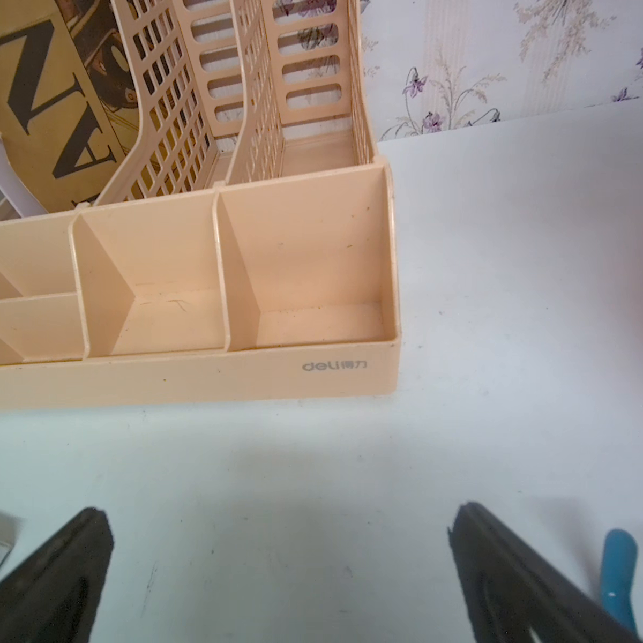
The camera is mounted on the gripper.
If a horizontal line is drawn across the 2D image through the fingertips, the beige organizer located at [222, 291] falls above it.
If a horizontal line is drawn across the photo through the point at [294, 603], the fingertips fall above it.
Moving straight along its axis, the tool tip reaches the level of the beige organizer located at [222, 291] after 10.1 cm.
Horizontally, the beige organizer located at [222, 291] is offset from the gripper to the left.
